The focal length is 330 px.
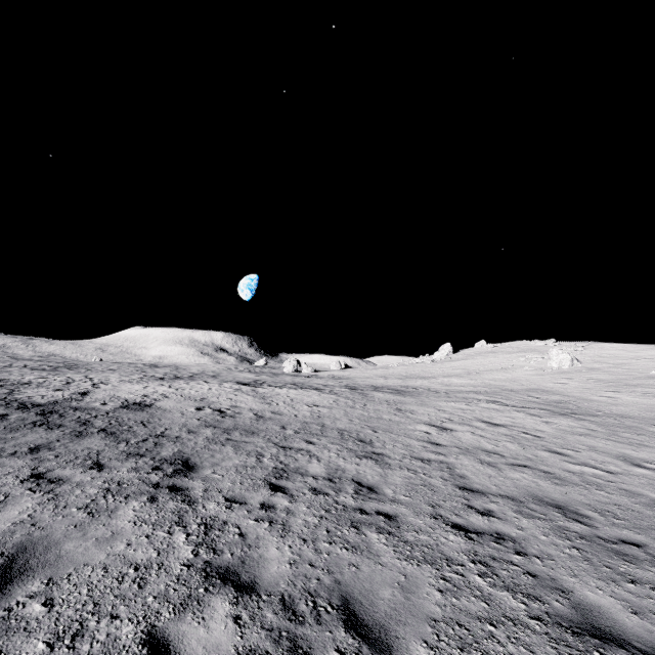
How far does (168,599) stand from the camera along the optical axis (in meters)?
3.53

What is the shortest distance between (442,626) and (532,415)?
17.7 meters

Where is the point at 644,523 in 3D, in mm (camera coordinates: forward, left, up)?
(6367, -6158, -3810)

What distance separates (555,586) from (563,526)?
2.26m

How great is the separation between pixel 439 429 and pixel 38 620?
1337 centimetres

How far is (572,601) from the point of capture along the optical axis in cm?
400

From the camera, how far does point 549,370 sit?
38062 millimetres

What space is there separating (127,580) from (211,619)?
1.22 metres

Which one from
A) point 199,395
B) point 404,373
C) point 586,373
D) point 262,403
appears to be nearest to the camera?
point 262,403

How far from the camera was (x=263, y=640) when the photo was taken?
3102 mm

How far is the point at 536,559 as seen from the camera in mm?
4867

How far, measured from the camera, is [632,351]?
42.0m

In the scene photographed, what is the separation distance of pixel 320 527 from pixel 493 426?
40.6ft

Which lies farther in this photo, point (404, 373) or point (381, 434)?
point (404, 373)

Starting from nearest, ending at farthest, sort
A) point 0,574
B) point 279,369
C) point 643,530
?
point 0,574 → point 643,530 → point 279,369

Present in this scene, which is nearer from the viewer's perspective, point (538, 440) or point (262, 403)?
point (538, 440)

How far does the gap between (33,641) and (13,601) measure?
0.73 metres

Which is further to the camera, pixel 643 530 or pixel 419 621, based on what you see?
pixel 643 530

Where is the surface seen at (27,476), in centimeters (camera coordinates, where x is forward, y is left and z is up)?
(653, 599, -297)

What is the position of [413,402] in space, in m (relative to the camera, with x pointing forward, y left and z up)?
(21.77, -5.75, -5.00)

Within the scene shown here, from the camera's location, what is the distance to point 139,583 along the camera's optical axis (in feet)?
12.2

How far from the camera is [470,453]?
10.6 metres

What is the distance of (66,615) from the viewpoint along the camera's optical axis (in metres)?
3.21
